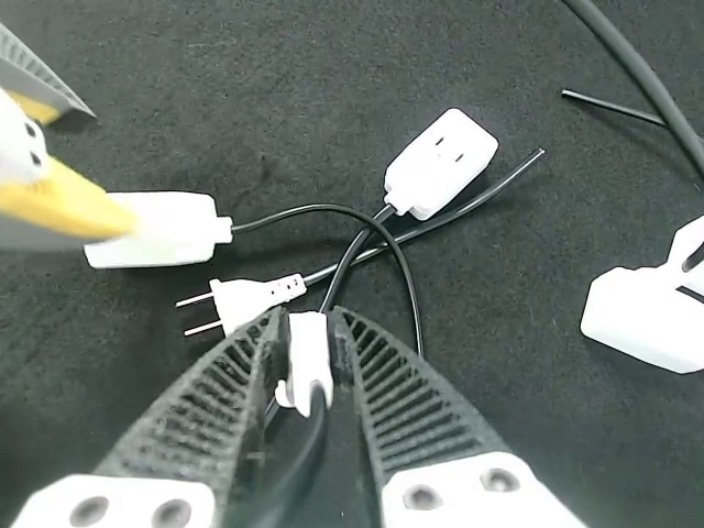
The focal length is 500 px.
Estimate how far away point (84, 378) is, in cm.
19.8
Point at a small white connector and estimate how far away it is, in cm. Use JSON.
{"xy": [309, 349], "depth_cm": 12.9}
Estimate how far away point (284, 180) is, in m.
0.24
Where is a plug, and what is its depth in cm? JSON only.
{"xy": [453, 149], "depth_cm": 22.7}
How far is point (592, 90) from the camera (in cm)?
27.1
